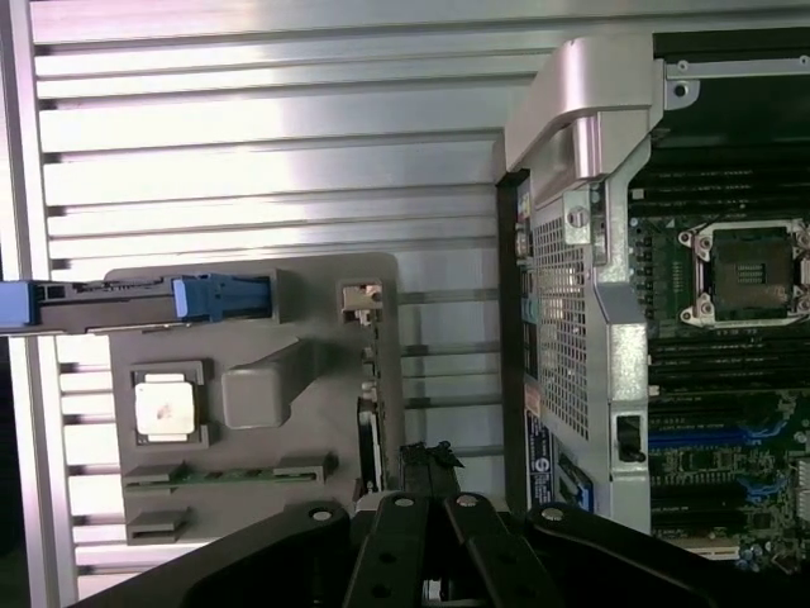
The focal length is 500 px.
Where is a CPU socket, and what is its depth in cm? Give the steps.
Position in the image: (749, 285)
Endpoints: (743, 222), (745, 326)
Size in pixels = √((745 - 743)² + (326 - 222)²) = 104 px
True size ≈ 7.4 cm
Depth = focal length × true size / size in pixels = 500 × 7.4 / 104 = 35.6 cm
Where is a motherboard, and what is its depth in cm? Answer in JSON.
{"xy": [718, 228], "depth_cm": 35.2}
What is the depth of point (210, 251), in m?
0.38
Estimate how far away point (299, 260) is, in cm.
37.1
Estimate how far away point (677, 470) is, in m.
0.36
